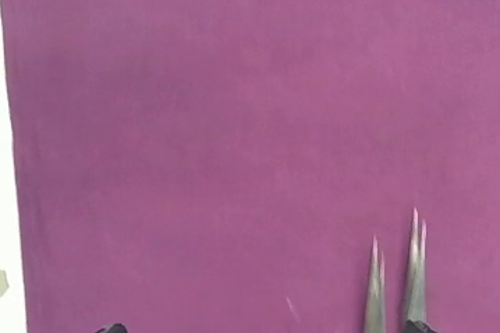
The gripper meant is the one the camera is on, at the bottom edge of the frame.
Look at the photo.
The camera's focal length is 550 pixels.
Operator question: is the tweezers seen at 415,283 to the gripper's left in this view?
no
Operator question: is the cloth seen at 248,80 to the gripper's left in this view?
yes
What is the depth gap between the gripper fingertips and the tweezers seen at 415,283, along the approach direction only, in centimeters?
around 8.9 centimeters
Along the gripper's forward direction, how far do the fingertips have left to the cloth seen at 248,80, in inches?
around 5.2 inches
